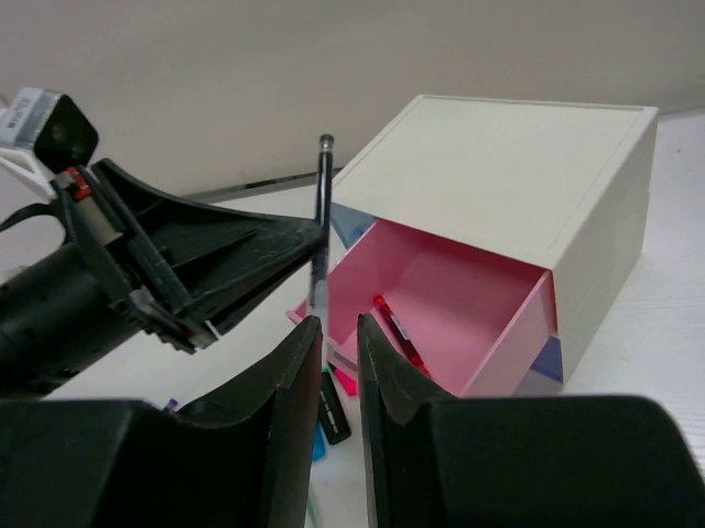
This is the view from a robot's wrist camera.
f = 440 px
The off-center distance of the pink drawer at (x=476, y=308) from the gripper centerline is 0.10 m right.
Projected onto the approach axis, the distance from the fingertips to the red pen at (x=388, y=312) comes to 0.13 m.
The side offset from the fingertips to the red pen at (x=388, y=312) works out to 0.03 m right.
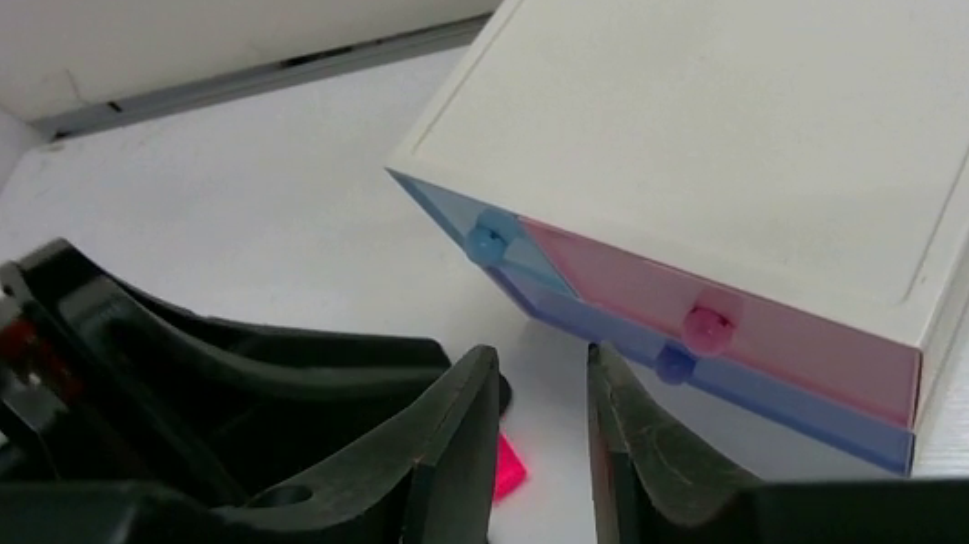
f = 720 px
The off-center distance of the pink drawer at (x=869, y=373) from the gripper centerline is 0.11 m right.
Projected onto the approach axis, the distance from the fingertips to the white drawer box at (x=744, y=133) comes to 0.12 m.
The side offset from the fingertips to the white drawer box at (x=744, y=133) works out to 0.07 m right.
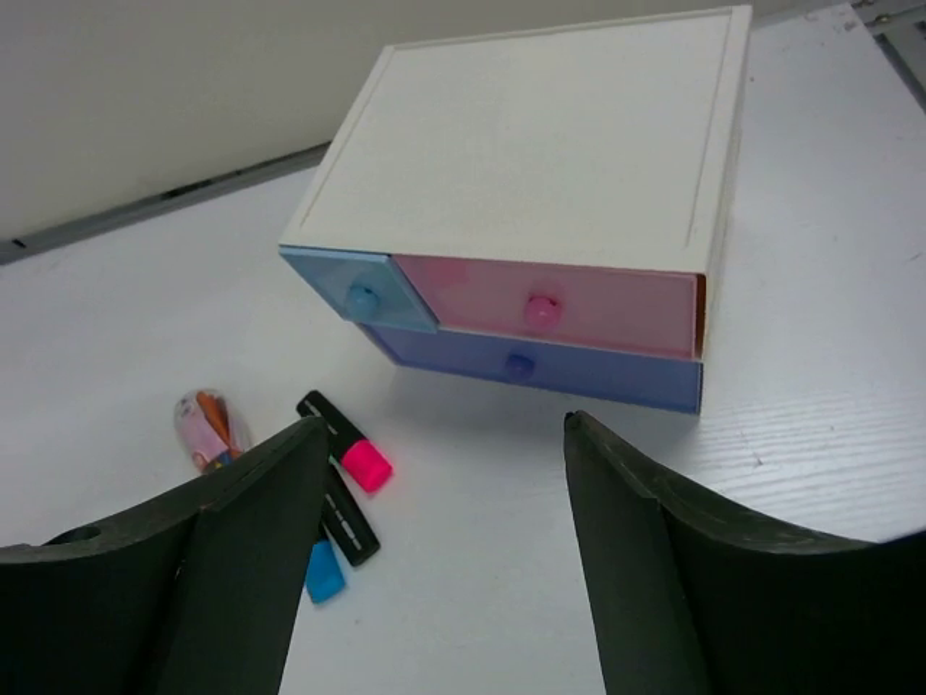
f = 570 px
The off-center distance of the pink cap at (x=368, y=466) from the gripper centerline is 0.06 m left.
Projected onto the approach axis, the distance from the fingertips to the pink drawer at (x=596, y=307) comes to 0.11 m.
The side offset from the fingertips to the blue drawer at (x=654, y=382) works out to 0.12 m right.
